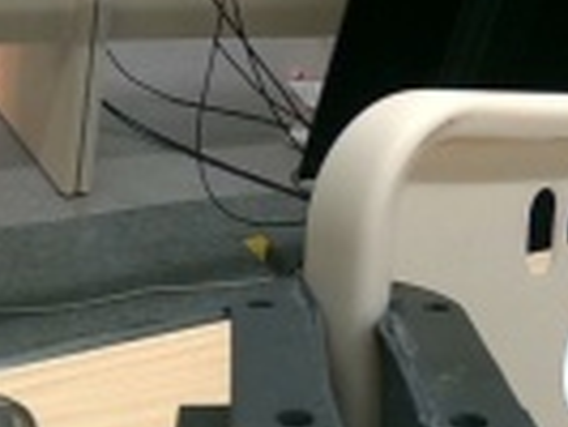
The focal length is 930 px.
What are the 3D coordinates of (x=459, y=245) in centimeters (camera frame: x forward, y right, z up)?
(14.9, 2.8, -0.5)

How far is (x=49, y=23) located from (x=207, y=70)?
833 mm

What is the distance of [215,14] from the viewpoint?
181.3cm

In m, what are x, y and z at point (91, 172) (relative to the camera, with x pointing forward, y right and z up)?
(1.946, -0.402, 0.082)

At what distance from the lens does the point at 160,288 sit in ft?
5.465

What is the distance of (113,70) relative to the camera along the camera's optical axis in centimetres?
242.1

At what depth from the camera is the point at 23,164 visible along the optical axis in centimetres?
193.7

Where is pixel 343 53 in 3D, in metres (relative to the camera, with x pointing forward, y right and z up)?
(1.608, 0.100, 0.269)

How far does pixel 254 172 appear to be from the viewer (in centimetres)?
209.9

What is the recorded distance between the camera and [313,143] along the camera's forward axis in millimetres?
1724

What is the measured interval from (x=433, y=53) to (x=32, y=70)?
32.64 inches

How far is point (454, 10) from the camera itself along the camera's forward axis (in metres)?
1.525

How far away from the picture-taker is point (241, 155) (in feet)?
7.083

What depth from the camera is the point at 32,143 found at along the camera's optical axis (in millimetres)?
1964
